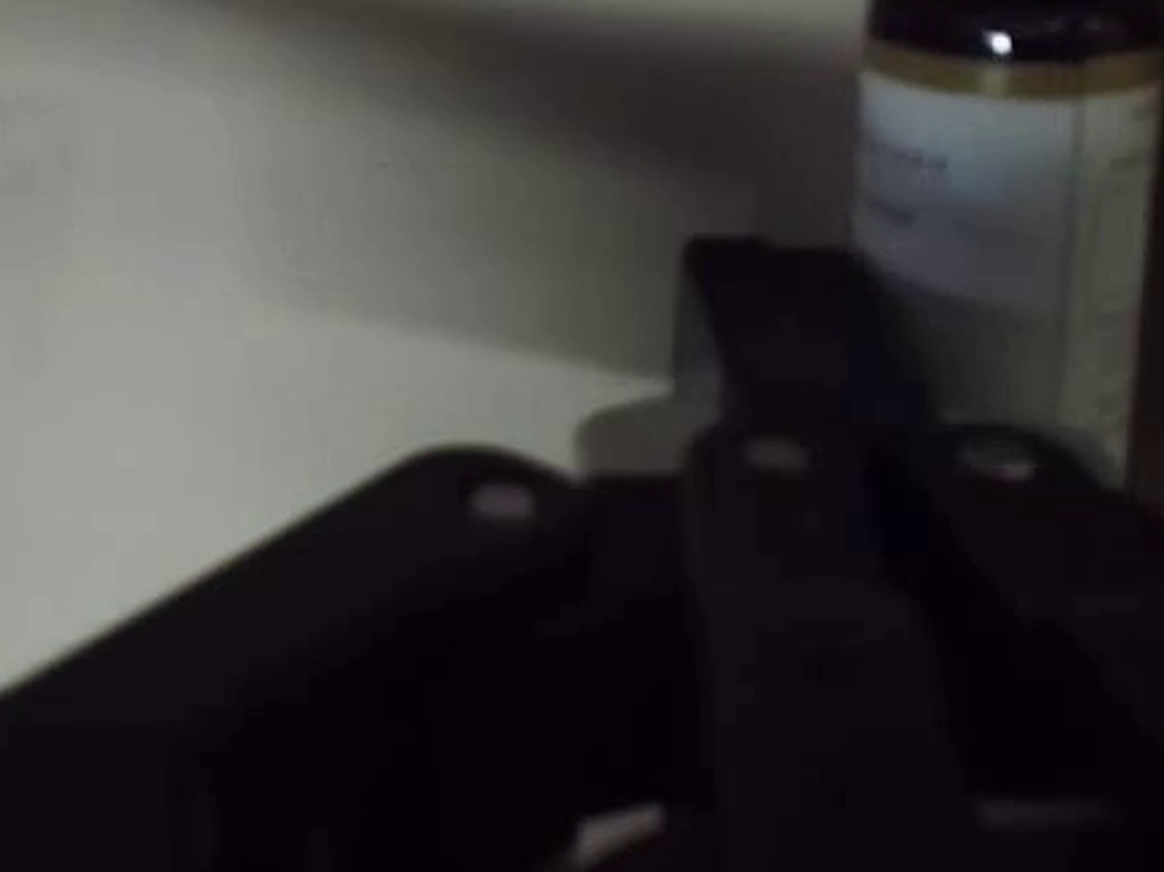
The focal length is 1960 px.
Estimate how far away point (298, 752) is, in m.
0.101
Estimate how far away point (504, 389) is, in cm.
18.8
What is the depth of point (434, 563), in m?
0.113
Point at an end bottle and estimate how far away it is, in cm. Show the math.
Pixel: (1012, 185)
Edges: (851, 210), (1150, 235)
Size in the image = sqrt((1150 - 851)^2 + (235 - 210)^2) = 300 px
Physical size ≈ 2.4 cm
Depth = focal length * physical size / size in the image = 1960 * 2.4 / 300 = 15.7 cm
